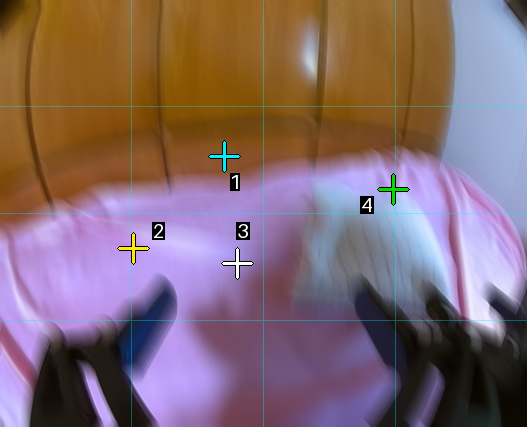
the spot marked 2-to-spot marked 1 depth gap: 8.5 in
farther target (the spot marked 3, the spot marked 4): The spot marked 4
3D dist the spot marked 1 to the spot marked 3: 12.6 in
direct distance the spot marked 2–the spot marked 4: 24.0 in
